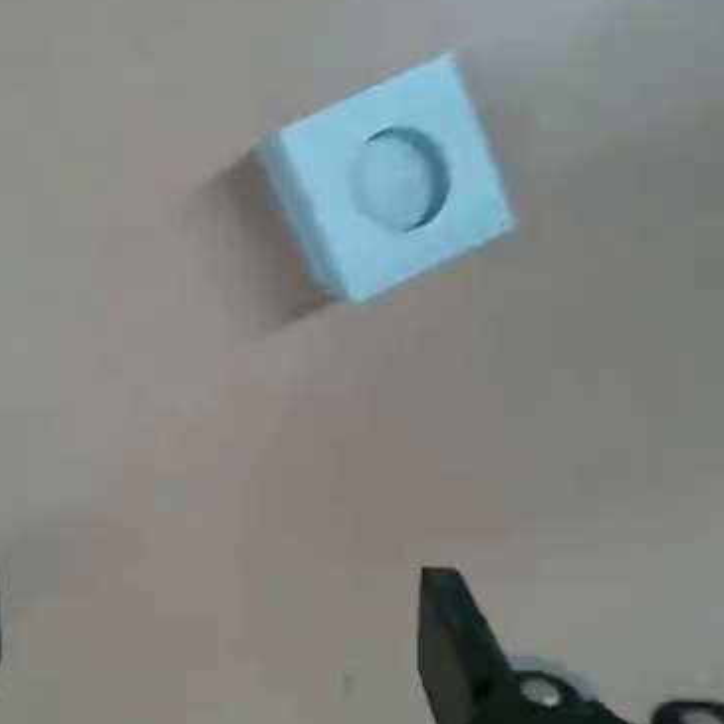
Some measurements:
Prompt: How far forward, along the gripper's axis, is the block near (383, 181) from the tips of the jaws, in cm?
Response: That'd be 22.4 cm.

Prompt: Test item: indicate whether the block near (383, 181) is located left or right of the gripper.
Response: Right.

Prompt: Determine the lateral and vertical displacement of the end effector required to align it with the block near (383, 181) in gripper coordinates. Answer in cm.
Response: Go 6.6 cm to the right and 9.5 cm up.

